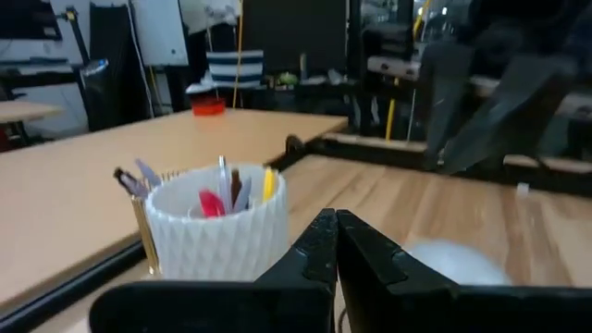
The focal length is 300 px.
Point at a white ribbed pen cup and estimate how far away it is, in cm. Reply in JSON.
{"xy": [218, 249], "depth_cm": 22.0}
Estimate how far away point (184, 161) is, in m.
0.71
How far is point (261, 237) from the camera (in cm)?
23.3
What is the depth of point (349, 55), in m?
2.54
